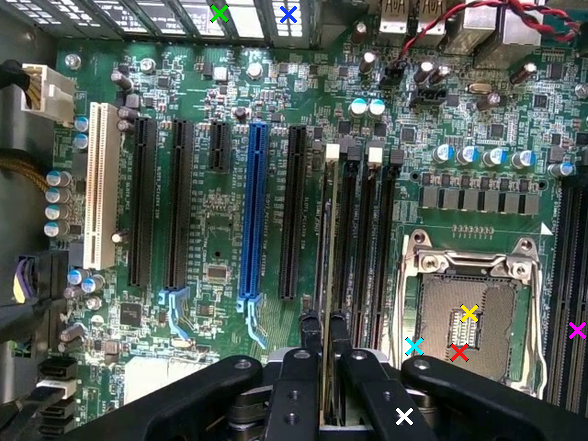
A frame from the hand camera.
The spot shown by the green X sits 163 millimeters from the camera.
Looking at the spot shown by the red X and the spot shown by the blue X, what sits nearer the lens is the spot shown by the blue X.
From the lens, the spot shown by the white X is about 76 millimeters away.
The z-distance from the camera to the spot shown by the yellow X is 191 millimeters.
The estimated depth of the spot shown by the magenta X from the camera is 186 millimeters.
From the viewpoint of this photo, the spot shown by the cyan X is 193 millimeters away.
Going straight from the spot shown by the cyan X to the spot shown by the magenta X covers 83 millimeters.
